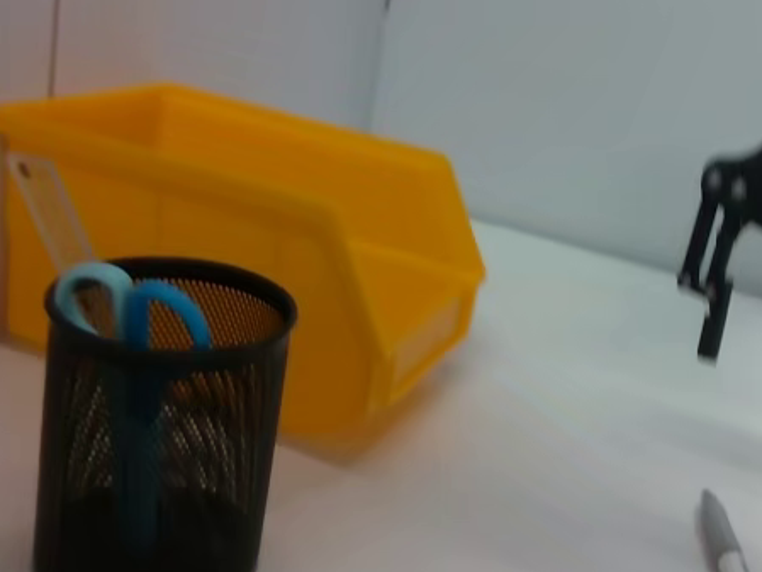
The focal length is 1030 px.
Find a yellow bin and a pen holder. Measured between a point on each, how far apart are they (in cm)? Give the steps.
Yellow bin: at (348, 286), depth ≈ 45.2 cm
Pen holder: at (162, 454), depth ≈ 33.6 cm
Gap across the image ≈ 6.4 cm
Depth gap = 45.2 − 33.6 = 11.6 cm
Straight-line distance = √(gap across the image² + depth gap²) = √(6.4² + 11.6²) = 13.2 cm
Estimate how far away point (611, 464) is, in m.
0.525
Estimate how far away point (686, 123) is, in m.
0.843
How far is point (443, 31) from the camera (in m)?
0.887
